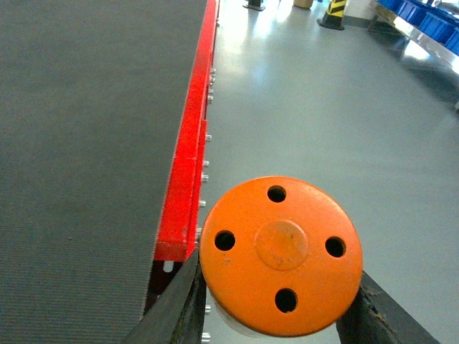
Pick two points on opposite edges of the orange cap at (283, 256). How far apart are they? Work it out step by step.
True span ~ 4.1 cm
Opposite edges: (200, 256), (361, 256)
Apparent span = 361 - 200 = 161 px
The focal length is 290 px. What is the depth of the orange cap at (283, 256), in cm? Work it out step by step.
Distance from the camera = focal length * true span / apparent span = 290 * 4.1 / 161 = 7.4 cm
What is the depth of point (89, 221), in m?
0.29
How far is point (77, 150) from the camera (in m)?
0.36
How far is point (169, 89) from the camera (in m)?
0.51
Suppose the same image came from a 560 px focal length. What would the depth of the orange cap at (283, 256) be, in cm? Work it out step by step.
Distance from the camera = focal length * true span / apparent span = 560 * 4.1 / 161 = 14.3 cm
